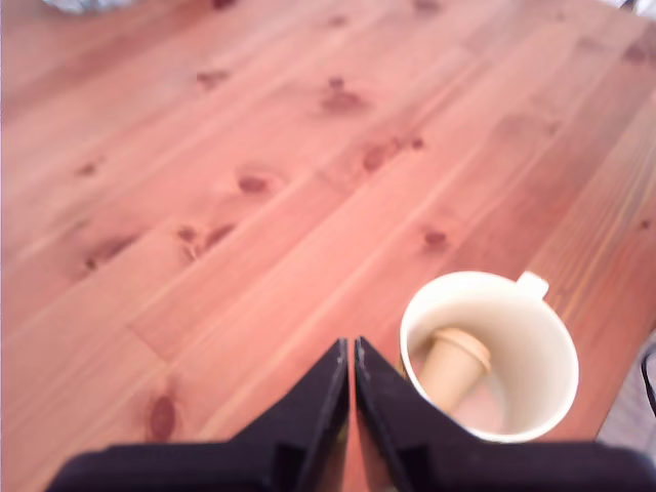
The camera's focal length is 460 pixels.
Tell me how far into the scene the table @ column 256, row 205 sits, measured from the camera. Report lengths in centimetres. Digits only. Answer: 37
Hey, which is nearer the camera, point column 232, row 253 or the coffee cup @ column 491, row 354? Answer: coffee cup @ column 491, row 354
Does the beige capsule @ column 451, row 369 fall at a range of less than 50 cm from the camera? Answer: Yes
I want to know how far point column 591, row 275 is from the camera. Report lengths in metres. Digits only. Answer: 0.34
